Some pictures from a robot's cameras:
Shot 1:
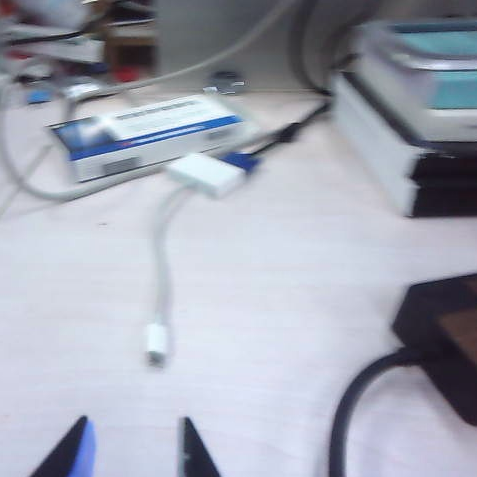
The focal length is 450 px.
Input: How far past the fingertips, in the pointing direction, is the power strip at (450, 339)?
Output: ~10.6 cm.
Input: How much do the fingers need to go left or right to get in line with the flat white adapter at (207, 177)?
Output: 3.0 cm right.
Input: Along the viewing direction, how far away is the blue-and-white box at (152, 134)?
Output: ~44.0 cm.
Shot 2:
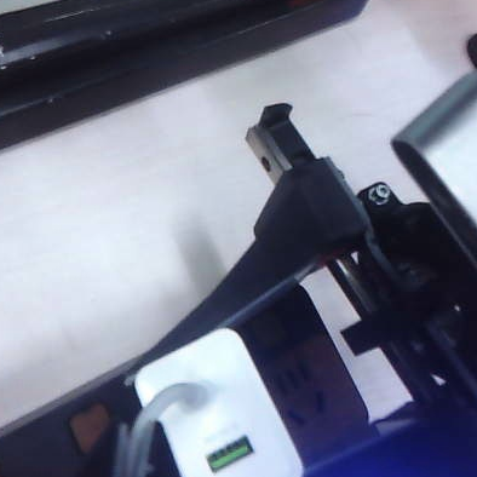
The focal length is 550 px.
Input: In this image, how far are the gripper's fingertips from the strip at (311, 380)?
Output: ~16.1 cm.
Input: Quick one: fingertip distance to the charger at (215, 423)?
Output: ~5.8 cm.
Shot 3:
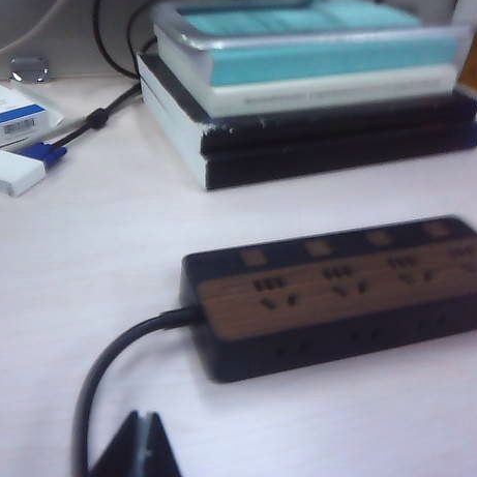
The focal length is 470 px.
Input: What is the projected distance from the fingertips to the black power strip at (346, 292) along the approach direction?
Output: ~13.9 cm.
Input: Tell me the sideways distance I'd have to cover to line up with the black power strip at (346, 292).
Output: 9.2 cm right.
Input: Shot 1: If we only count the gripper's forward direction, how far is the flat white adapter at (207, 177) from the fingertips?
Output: ~29.8 cm.
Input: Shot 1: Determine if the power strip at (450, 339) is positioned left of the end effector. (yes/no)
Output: No.
